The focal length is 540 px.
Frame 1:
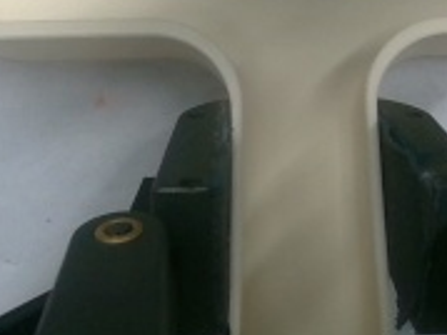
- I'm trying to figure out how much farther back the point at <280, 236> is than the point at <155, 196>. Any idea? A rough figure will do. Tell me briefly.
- Roughly 3 centimetres farther from the camera.
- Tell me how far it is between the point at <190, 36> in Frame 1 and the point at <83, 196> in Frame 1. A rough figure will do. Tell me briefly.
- Approximately 4 centimetres.
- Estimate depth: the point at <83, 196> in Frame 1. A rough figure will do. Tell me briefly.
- 11 centimetres.
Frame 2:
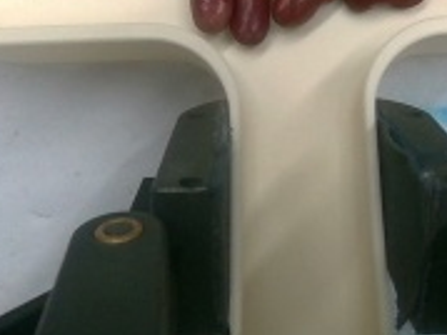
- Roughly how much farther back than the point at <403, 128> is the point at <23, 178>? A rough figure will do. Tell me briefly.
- 3 centimetres more distance.
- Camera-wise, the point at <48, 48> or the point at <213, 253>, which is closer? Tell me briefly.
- The point at <213, 253>, I think.
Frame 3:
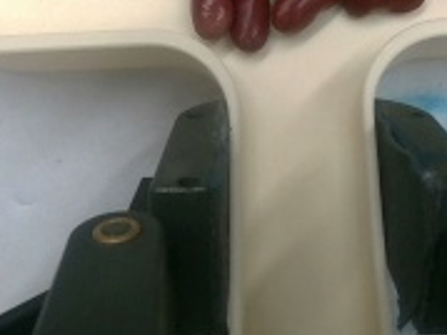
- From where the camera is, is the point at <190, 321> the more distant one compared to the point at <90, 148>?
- no
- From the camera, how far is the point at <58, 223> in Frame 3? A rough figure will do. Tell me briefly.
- Close to 12 centimetres.
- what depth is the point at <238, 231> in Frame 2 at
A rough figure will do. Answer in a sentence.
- The camera is 10 centimetres from the point at <238, 231> in Frame 2.
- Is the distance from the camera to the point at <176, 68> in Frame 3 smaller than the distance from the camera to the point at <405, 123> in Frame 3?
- no
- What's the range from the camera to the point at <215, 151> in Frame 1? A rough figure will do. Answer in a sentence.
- Its depth is about 8 centimetres.
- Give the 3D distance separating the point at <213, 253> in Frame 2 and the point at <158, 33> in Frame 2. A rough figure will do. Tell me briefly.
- Estimated: 4 centimetres.
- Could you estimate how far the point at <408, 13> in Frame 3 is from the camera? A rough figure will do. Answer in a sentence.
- The camera is 10 centimetres from the point at <408, 13> in Frame 3.
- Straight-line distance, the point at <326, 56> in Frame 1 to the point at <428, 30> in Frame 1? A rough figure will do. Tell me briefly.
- Roughly 2 centimetres.
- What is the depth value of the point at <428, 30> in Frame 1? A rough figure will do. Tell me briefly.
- Close to 9 centimetres.
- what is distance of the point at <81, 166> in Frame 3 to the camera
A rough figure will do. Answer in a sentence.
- I'd estimate 12 centimetres.
